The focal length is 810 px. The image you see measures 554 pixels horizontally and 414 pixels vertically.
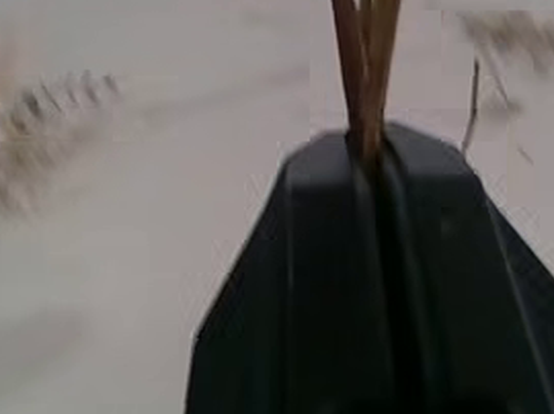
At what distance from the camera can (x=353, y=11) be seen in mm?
93

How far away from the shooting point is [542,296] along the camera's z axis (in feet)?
0.223

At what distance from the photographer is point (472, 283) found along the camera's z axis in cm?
6.7

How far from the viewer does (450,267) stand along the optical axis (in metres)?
0.069

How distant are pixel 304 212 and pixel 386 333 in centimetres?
1.5

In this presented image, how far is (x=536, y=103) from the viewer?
0.498 m

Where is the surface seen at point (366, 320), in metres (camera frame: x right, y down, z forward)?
(0.007, 0.009, 0.065)

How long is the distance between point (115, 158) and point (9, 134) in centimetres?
9.1

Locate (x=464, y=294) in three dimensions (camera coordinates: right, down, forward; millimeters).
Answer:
(15, 7, 67)

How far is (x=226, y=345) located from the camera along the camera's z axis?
0.221 feet

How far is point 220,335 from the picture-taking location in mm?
68

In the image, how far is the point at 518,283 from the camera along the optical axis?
0.223ft

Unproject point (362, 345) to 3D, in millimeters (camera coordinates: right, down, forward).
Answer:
(7, 11, 64)

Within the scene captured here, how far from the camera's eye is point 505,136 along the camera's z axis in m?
0.477
